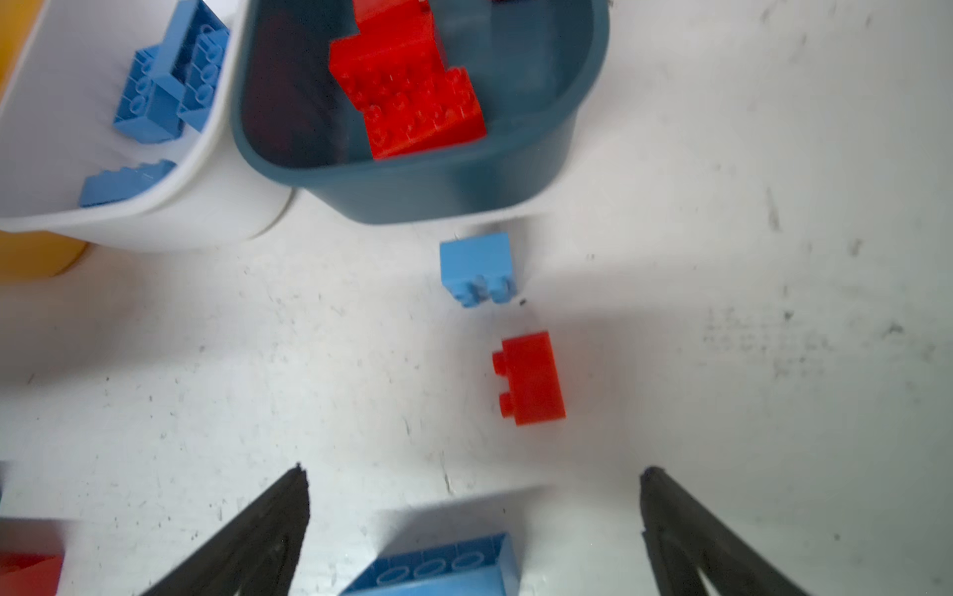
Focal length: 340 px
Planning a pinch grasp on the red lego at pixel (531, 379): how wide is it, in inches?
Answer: 0.8 in
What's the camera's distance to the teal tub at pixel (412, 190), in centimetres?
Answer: 14.3 cm
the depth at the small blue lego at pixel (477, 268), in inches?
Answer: 5.7 in
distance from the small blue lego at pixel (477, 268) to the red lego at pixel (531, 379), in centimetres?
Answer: 4.8 cm
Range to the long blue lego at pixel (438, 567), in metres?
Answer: 0.130 m
